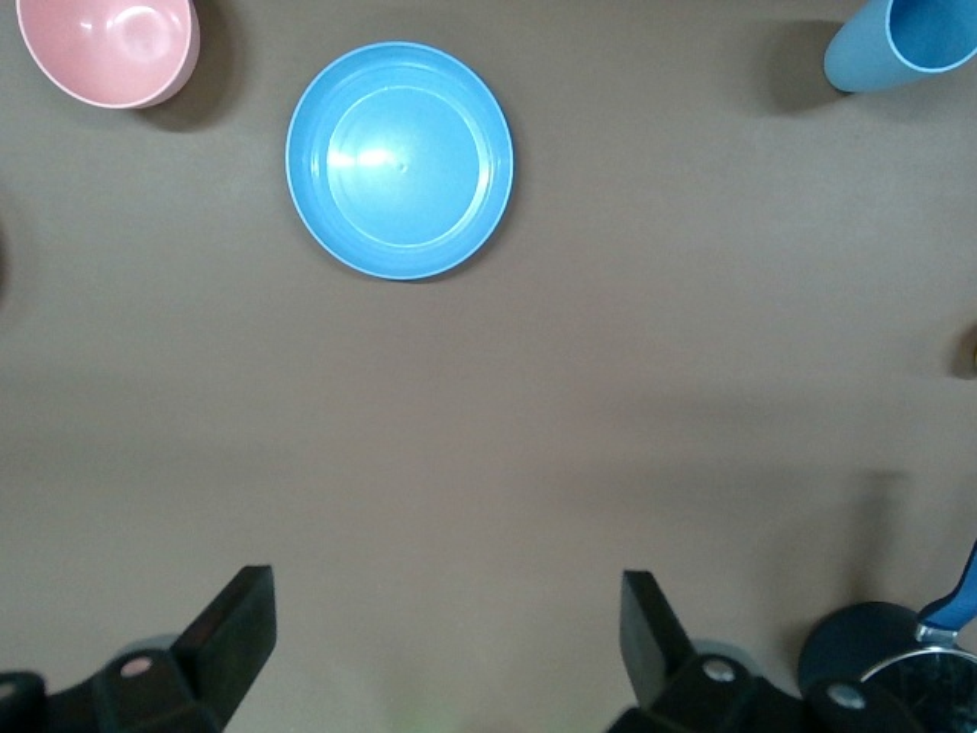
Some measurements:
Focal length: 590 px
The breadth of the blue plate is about 20.0 centimetres.
